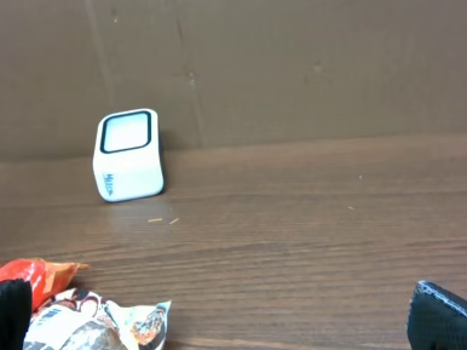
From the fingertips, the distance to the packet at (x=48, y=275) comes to 313 mm.
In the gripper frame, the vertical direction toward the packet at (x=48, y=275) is down.
